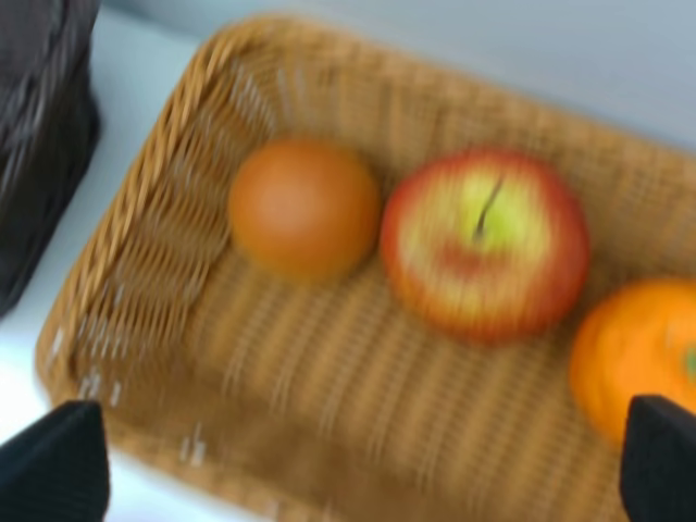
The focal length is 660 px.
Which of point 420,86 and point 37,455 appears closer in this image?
point 37,455

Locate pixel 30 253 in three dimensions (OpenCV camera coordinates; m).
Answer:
(-0.151, -0.004, 0.316)

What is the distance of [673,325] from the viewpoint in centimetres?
25.1

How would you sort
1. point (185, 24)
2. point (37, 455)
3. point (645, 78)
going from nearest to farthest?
point (37, 455) → point (645, 78) → point (185, 24)

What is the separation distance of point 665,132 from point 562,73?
0.163 ft

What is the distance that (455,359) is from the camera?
0.29 m

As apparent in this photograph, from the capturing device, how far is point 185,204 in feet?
0.94

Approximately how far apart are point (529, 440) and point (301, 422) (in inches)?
3.80

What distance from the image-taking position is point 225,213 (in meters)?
0.31

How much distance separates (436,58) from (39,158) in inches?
6.80

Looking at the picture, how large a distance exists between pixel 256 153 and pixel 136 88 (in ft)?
0.34

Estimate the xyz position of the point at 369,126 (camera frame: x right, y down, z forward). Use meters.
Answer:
(0.008, -0.061, 0.297)

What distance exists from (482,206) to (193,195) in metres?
0.12

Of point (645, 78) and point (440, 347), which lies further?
point (440, 347)

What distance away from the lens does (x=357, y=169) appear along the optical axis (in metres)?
0.29

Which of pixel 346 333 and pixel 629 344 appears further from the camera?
pixel 346 333

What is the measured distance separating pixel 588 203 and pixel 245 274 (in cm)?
15.4

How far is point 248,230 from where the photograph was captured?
278 millimetres

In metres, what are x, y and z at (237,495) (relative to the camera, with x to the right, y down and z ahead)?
(-0.040, 0.082, 0.235)

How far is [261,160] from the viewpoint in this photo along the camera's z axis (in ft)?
0.93

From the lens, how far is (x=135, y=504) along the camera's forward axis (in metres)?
0.32

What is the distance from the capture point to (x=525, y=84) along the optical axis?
0.28m

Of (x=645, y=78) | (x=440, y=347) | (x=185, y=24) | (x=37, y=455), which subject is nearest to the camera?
(x=37, y=455)
